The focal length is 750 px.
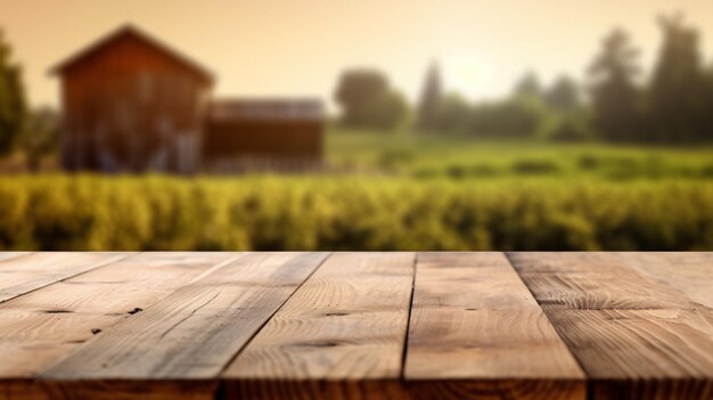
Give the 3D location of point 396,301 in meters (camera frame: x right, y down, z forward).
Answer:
(0.07, 0.18, 1.37)

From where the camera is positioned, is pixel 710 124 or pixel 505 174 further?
pixel 710 124

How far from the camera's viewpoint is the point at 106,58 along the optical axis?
80.1 ft

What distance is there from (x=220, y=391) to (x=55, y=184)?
1034 cm

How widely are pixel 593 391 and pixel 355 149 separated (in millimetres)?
46034

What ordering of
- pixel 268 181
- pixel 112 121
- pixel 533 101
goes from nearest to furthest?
pixel 268 181 < pixel 112 121 < pixel 533 101

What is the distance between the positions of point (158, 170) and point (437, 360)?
78.4 ft

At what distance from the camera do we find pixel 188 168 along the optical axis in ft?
80.0

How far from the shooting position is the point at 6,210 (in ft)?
26.3

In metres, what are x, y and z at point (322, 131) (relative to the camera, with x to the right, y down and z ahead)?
(-1.15, -2.33, 25.75)

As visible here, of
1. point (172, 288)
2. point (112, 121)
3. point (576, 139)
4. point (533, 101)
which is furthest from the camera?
point (533, 101)

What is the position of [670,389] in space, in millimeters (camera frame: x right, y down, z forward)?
(365, 220, 876)

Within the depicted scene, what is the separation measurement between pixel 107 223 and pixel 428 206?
3461mm

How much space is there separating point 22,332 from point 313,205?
7.19 metres

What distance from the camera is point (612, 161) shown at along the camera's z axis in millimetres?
30375

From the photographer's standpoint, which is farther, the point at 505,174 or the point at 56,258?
the point at 505,174

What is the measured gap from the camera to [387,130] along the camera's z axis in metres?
61.2

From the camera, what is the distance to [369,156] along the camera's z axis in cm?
4281

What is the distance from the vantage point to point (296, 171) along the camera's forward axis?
1000 inches

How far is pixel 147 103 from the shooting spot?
24047mm

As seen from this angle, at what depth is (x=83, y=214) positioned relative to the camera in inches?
313

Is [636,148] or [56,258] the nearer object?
[56,258]

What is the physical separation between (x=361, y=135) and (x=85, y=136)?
1287 inches
